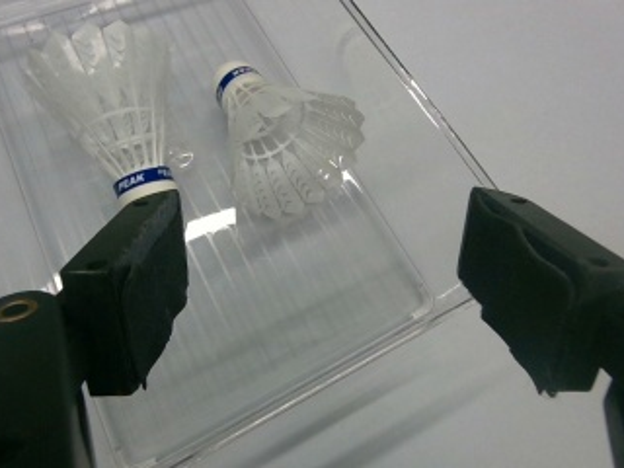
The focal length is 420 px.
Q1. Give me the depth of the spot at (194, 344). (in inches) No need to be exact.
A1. The spot at (194, 344) sits about 7 in away.

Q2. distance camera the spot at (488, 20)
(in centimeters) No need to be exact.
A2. The spot at (488, 20) sits about 29 cm away.

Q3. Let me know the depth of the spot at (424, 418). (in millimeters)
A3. Looks like 185 mm.

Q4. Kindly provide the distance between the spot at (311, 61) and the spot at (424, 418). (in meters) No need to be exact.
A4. I get 0.20 m.

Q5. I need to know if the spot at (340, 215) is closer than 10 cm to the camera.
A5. no

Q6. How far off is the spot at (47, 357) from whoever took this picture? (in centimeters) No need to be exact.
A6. Its depth is about 6 cm.

